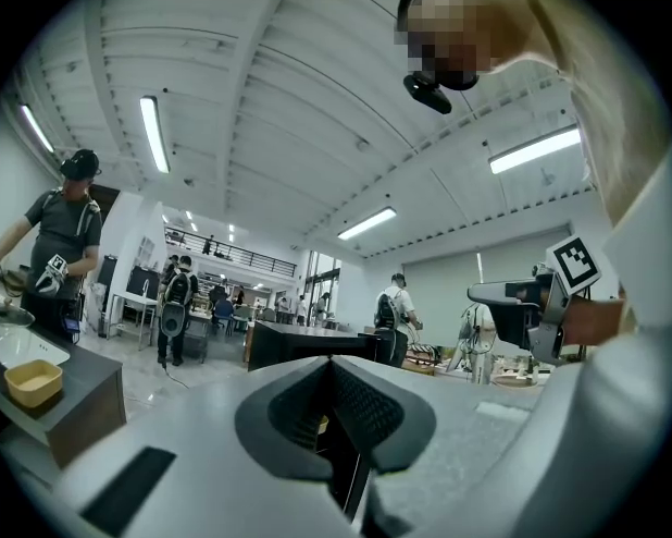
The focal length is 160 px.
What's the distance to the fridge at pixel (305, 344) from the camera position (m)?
Somewhere near 0.43 m.
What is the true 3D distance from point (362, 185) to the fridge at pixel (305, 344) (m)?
Around 2.30 m, point to point.
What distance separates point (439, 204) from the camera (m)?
The depth is 2.28 m.
